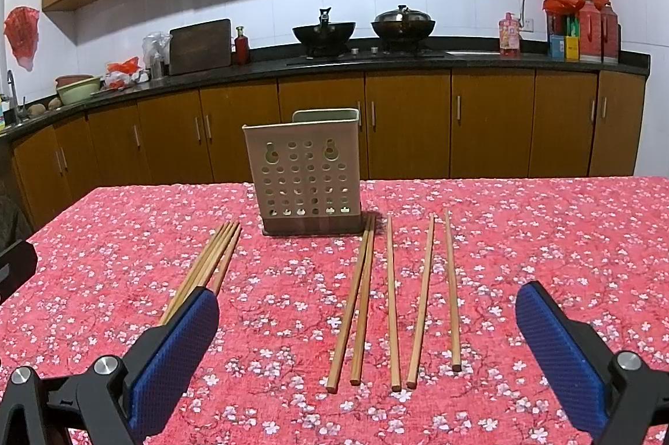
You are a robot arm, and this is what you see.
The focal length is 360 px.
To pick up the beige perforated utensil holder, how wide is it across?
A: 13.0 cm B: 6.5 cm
A: 13.0 cm

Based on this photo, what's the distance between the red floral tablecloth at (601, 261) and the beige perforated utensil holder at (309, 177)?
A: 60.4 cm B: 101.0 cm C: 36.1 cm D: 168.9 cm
C: 36.1 cm

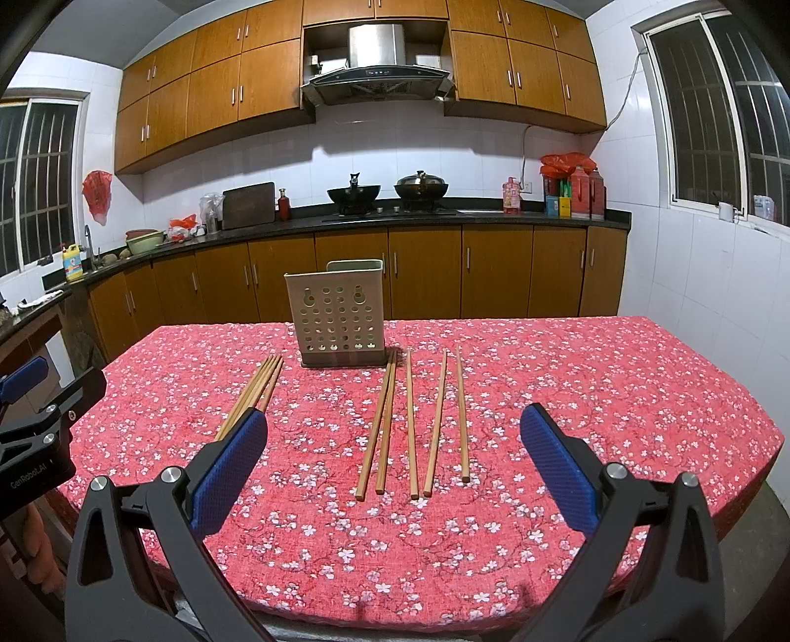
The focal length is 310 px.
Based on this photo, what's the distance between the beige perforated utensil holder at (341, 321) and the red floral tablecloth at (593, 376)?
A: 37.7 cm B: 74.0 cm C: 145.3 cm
A: 37.7 cm

